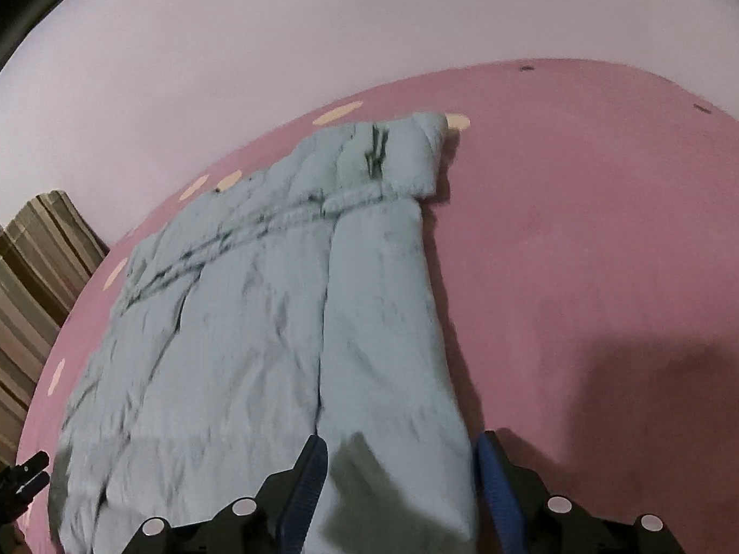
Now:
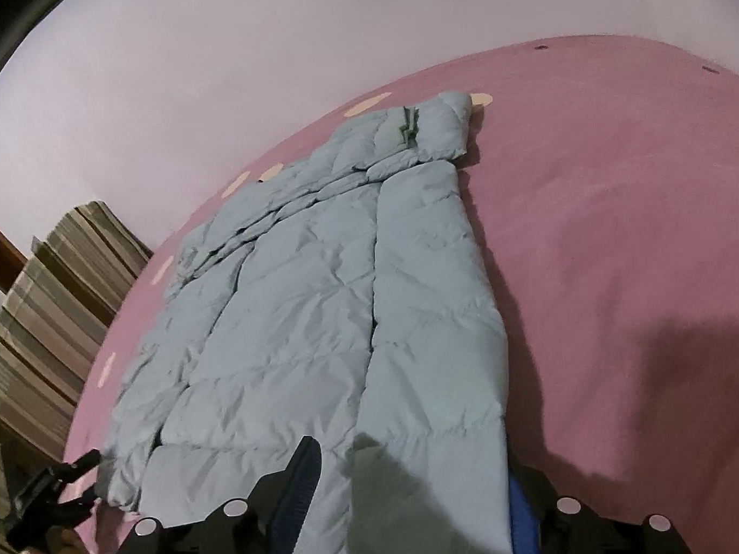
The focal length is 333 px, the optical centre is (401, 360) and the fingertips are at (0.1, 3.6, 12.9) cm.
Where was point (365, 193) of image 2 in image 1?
[319, 231]
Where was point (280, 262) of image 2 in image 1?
[224, 304]
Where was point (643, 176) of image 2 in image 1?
[627, 237]
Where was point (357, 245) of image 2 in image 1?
[306, 299]
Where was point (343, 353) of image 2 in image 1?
[286, 440]
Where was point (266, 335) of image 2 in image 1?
[206, 399]
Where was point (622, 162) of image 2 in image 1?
[605, 217]
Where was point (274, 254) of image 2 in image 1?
[219, 292]
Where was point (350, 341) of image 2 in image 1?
[294, 426]
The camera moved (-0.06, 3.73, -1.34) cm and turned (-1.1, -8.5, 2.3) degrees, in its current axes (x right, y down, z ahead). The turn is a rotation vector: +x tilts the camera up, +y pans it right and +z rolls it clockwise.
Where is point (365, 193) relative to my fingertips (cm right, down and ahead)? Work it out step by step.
In image 1: (319, 231)
Lens distortion: too large to triangulate
Depth ≈ 25.0 cm
Right of the camera ≈ -3.0 cm
Down from the camera ≈ -13.9 cm
From the fingertips = (right, down, depth) - fingertips = (-3.0, -13.9, 25.0) - (0.1, 3.6, 12.9) = (-3.1, -17.5, 12.1) cm
Between the fingers? no
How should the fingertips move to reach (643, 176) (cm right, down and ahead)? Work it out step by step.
In image 1: (627, 237)
Lens distortion: too large to triangulate
Depth ≈ 14.2 cm
Right of the camera ≈ 15.2 cm
Down from the camera ≈ -11.5 cm
From the fingertips = (right, down, depth) - fingertips = (15.2, -11.5, 14.2) - (0.1, 3.6, 12.9) = (15.1, -15.1, 1.3) cm
Between the fingers? no
